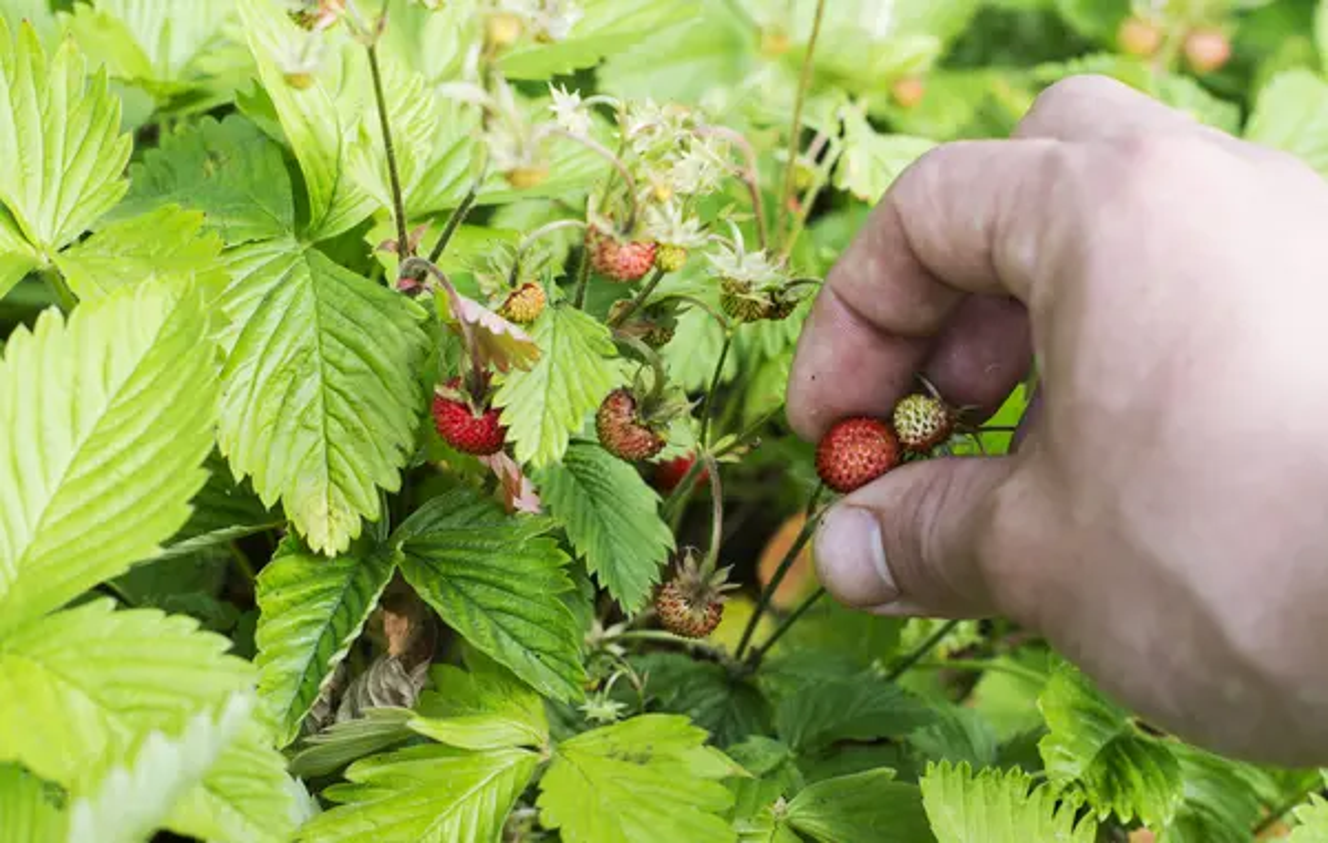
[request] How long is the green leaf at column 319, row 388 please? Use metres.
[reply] 0.057
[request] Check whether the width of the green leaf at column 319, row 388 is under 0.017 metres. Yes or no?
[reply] no
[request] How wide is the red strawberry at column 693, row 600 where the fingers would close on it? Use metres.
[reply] 0.013
